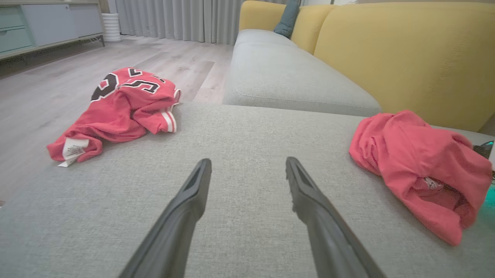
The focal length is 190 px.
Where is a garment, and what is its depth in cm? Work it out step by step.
Pixel: (417, 161)
Endpoints: (396, 197), (456, 132)
Span in pixels = √((456 - 396)² + (197 - 132)²) = 88 px
Real span ≈ 9.6 cm
Depth = focal length × real span / span in pixels = 190 × 9.6 / 88 = 20.7 cm
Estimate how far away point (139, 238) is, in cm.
17.5
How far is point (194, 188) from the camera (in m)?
0.08
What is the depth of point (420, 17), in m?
0.59
